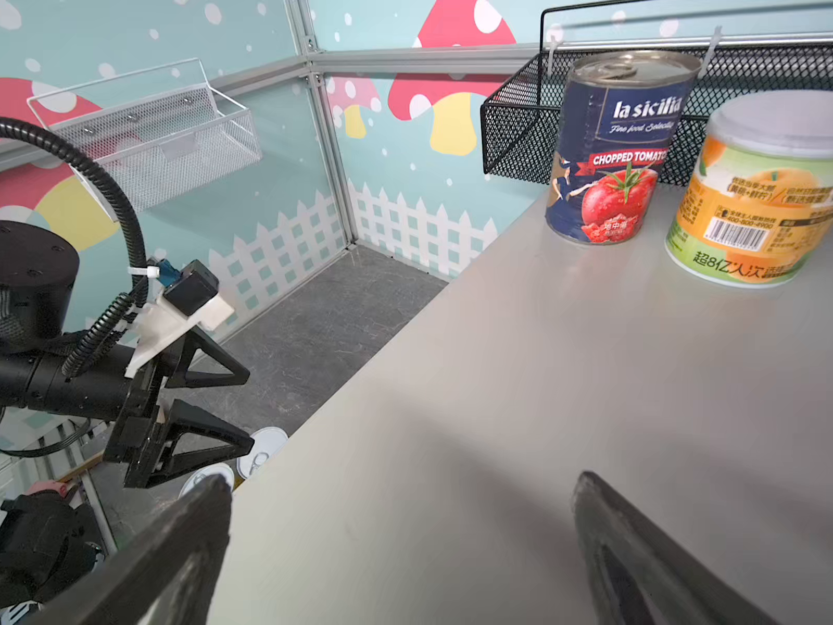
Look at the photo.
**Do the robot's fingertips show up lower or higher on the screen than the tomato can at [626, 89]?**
Lower

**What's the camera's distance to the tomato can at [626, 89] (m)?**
About 0.207 m

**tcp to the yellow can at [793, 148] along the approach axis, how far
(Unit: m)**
About 0.125 m

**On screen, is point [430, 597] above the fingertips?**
No

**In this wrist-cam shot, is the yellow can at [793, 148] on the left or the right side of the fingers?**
Right

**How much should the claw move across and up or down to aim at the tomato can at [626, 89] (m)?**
Right 0.136 m, up 0.098 m

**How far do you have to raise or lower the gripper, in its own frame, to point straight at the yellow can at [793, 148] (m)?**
Up 0.072 m

